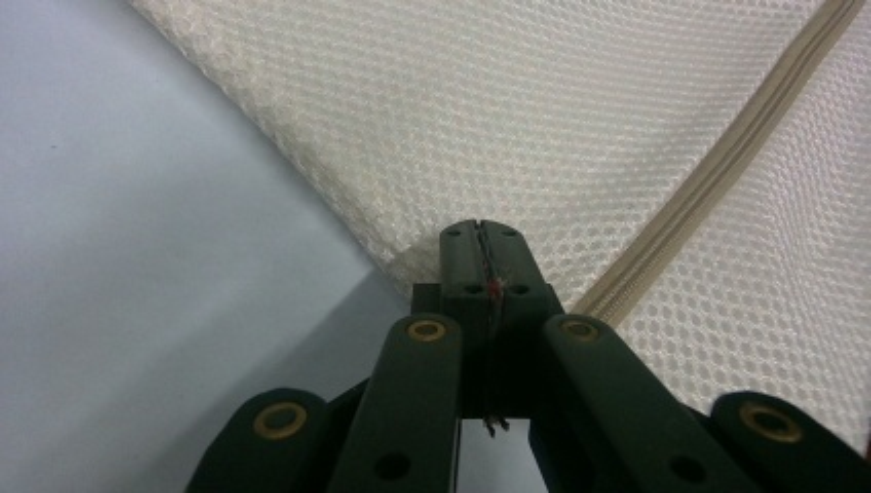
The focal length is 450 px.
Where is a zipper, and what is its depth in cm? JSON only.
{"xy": [722, 167], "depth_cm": 14.4}
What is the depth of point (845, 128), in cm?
16.7
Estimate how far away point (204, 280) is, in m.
0.100
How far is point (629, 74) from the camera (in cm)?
15.0
